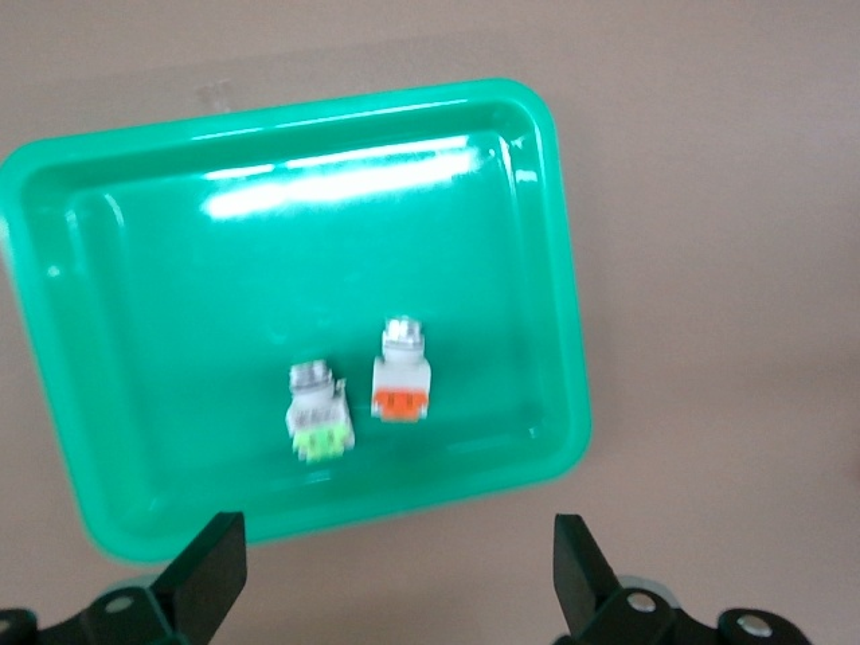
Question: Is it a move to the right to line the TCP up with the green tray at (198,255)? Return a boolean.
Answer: false

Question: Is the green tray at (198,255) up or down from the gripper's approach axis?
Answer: It's up in the gripper's frame.

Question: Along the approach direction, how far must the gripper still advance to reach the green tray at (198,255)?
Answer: 18 cm in the pointing direction.

